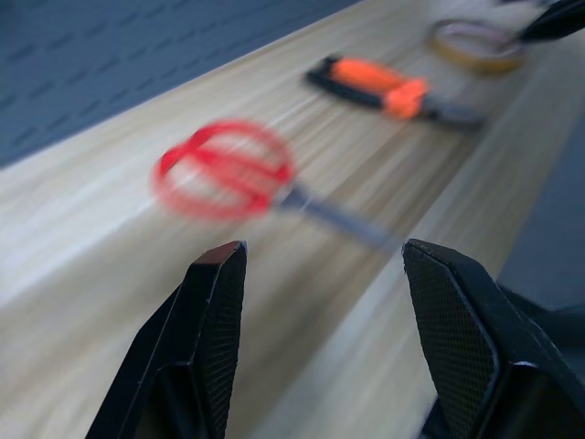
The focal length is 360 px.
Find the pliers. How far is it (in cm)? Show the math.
Position in the image: (360, 81)
Edges: (318, 67), (482, 123)
Span in pixels = √((482 − 318)² + (123 − 67)²) = 173 px
Real span ≈ 15.4 cm
Depth = focal length × real span ÷ span in pixels = 360 × 15.4 ÷ 173 = 32.0 cm
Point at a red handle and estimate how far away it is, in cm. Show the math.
Position in the image: (222, 166)
Edges: (154, 169), (293, 169)
Span in pixels = 293 − 154 = 139 px
Real span ≈ 9.7 cm
Depth = focal length × real span ÷ span in pixels = 360 × 9.7 ÷ 139 = 25.1 cm
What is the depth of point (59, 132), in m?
0.264
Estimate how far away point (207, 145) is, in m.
0.270
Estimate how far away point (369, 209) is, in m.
0.233
